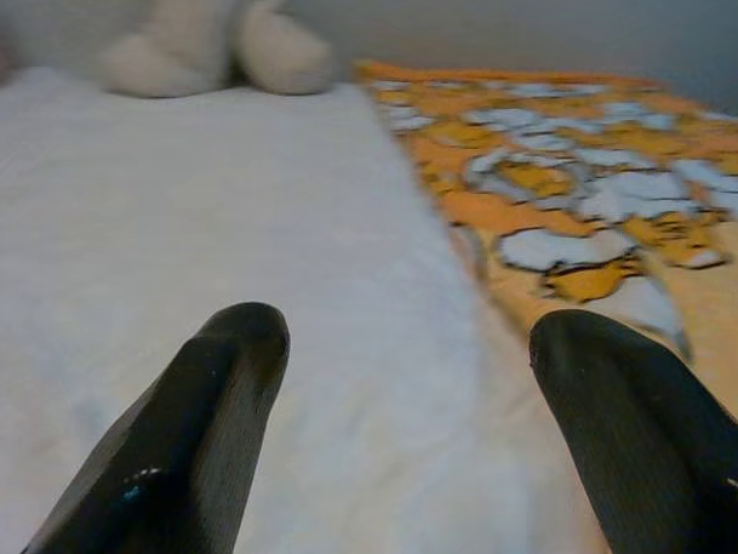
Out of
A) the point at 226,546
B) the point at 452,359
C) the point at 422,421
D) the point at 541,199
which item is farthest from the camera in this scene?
the point at 541,199

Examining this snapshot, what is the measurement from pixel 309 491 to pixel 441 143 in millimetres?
609

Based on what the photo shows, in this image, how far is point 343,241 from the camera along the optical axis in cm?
51.4

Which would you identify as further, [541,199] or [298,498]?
[541,199]

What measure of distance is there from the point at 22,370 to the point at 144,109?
0.678 metres

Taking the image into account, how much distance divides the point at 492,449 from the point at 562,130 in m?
0.714

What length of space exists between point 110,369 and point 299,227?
250 mm

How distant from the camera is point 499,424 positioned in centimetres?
31.4

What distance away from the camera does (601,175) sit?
0.673m

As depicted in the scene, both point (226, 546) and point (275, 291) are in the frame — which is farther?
point (275, 291)

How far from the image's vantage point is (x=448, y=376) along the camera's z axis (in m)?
0.350

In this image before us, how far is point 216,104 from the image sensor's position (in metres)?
0.922

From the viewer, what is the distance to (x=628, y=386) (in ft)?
0.234

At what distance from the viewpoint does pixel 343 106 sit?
0.943 meters

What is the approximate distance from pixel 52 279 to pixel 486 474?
15.62 inches

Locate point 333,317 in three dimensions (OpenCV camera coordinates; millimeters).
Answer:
(-28, 33, 407)

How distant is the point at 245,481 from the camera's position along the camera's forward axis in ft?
0.273

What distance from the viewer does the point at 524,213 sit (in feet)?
1.810

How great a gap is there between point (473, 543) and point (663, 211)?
1.595 ft

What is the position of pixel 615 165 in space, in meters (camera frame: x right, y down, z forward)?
(0.361, -0.163, 0.716)

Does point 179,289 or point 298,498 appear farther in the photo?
point 179,289

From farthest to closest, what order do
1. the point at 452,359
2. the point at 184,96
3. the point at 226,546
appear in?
the point at 184,96 > the point at 452,359 > the point at 226,546

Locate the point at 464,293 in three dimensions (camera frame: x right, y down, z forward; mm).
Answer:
(86, 15, 438)
